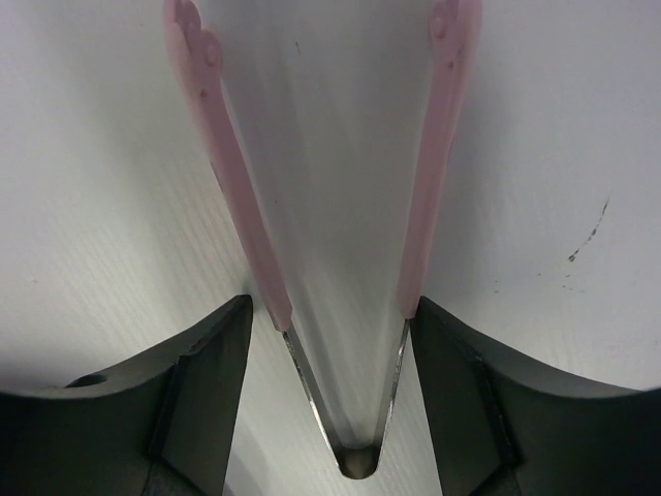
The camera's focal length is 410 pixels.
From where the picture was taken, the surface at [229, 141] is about 12 centimetres away.
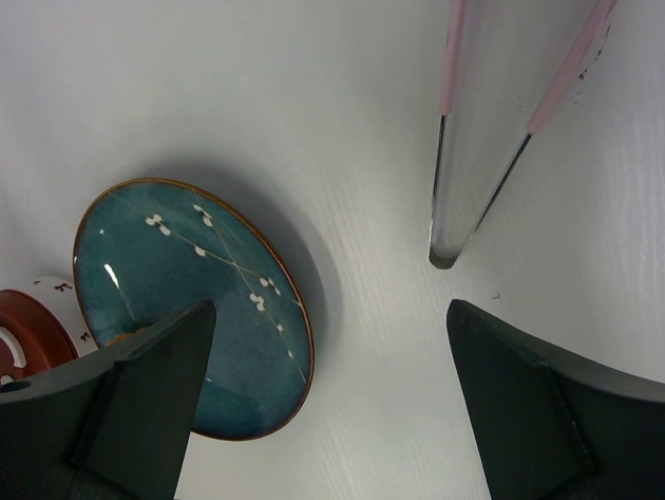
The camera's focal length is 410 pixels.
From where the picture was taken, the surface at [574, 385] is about 7 centimetres away.
